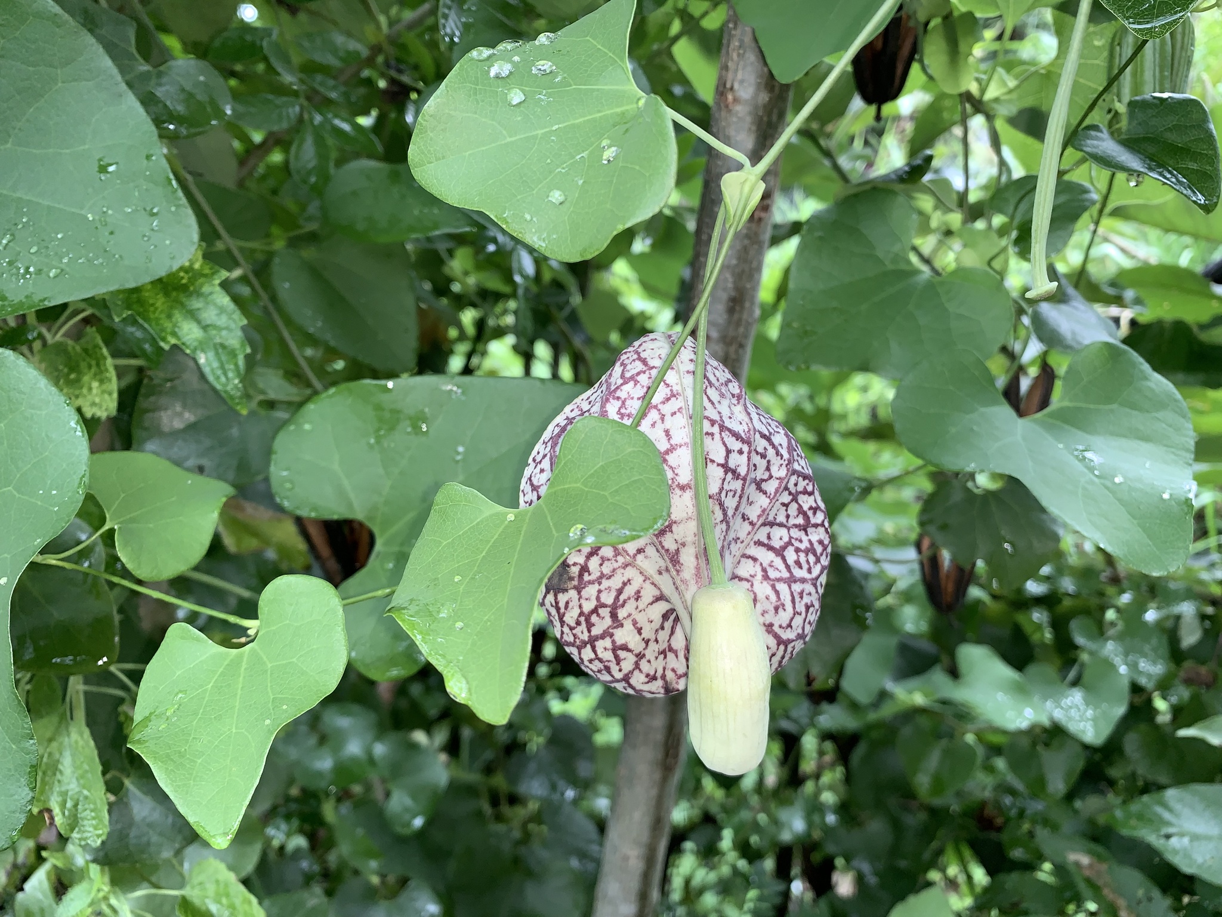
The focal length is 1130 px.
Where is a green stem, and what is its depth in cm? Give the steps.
Pixel: (699, 461)
Edges: (701, 312), (711, 583)
Apparent span = sqrt((711 - 701)^2 + (583 - 312)^2) = 271 px
Physical span: about 7.0 cm
Depth = focal length * physical span / apparent span = 1130 * 7.0 / 271 = 29.2 cm
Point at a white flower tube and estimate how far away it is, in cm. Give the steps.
Pixel: (727, 679)
Edges: (722, 586), (732, 772)
Apparent span = sqrt((732 - 722)^2 + (772 - 586)^2) = 186 px
Physical span: about 4.6 cm
Depth = focal length * physical span / apparent span = 1130 * 4.6 / 186 = 27.9 cm
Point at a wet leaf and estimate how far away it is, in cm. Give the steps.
Pixel: (536, 539)
Edges: (425, 654), (641, 434)
Apparent span = sqrt((641 - 425)^2 + (654 - 434)^2) = 308 px
Physical span: about 7.5 cm
Depth = focal length * physical span / apparent span = 1130 * 7.5 / 308 = 27.5 cm
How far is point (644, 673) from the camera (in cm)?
32.6
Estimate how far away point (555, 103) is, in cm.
29.6
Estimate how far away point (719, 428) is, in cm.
32.2
